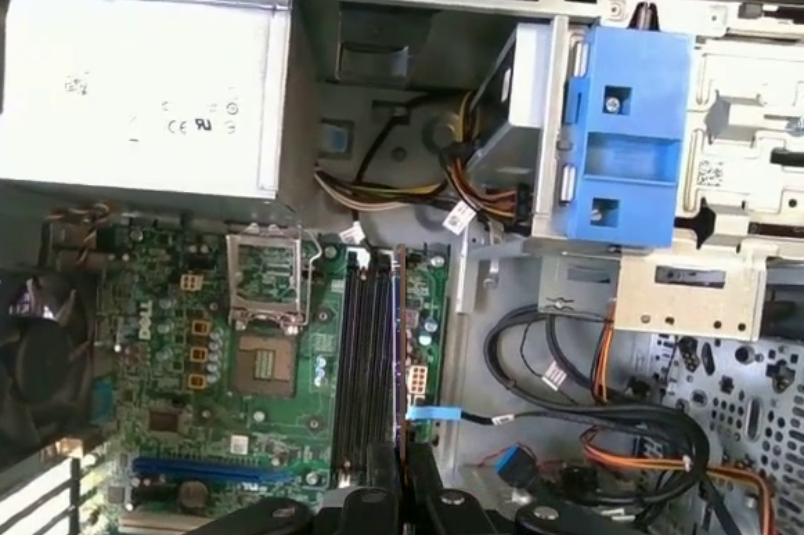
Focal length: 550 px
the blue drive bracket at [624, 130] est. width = 4.6 cm
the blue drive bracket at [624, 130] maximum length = 8.2 cm
